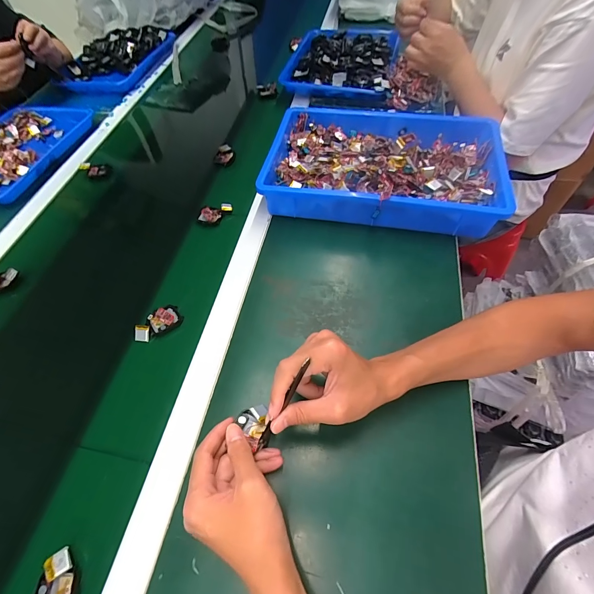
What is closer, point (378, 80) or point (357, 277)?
point (357, 277)

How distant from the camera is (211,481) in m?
0.266

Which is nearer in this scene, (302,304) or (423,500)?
(423,500)

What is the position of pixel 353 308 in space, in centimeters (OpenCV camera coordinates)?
(7.6, 1.9, 44.3)

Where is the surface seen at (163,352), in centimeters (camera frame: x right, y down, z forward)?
(-18.8, 8.0, 42.8)

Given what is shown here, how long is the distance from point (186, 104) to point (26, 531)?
1351mm

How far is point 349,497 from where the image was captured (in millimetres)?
314

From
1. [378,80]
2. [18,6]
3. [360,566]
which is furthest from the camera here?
[18,6]

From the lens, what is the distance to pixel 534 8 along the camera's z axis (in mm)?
625

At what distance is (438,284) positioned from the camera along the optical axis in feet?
1.540

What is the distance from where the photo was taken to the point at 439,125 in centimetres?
59.9

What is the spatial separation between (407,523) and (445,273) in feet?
1.081

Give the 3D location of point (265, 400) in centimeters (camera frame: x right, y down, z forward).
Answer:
(-3.9, 12.7, 37.2)

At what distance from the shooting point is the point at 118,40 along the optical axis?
3.015 feet

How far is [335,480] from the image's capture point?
324 mm

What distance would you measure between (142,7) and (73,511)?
1.306 meters

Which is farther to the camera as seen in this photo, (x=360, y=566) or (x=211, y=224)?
(x=211, y=224)

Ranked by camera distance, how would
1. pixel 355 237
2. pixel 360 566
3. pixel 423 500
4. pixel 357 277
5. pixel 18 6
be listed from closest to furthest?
pixel 360 566, pixel 423 500, pixel 357 277, pixel 355 237, pixel 18 6

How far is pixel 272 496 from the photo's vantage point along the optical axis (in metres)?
0.257

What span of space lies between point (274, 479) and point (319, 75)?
83.8 centimetres

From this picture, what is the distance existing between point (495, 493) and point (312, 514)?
0.239m

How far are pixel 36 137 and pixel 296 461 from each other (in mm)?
901

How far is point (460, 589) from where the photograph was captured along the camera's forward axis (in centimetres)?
26.7
